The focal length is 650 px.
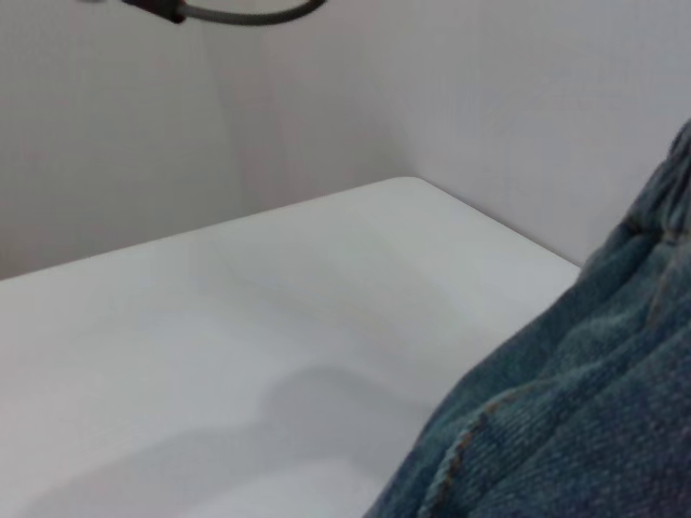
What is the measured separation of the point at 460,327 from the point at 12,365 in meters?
0.315

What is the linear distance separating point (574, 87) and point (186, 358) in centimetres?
32.4

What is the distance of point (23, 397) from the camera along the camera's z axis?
0.431 metres

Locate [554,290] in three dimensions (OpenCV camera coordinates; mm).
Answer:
(143, 21, 466)

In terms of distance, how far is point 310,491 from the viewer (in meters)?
0.329

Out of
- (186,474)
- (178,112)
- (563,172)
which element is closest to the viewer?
(186,474)

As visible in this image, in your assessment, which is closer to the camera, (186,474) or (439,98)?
(186,474)

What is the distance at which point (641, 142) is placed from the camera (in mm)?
423

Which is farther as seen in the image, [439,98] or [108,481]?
[439,98]

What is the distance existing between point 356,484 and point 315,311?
16.6cm

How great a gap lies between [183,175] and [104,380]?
59.2 centimetres

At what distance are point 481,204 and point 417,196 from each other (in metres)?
0.071

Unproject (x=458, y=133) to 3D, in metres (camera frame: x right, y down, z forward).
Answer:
(0.094, -0.114, 0.585)

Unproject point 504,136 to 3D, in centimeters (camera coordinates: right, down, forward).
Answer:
(12.3, -10.1, 53.3)

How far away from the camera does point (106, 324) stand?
0.497 m

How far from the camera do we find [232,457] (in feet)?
1.183

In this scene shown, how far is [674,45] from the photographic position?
0.382 metres

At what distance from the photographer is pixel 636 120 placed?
1.377ft

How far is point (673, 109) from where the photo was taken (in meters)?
0.396

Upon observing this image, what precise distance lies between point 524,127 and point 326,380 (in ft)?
0.835

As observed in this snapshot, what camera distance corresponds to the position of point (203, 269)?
557mm

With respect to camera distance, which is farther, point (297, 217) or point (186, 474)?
point (297, 217)

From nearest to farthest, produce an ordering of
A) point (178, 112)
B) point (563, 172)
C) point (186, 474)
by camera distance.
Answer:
point (186, 474) < point (563, 172) < point (178, 112)
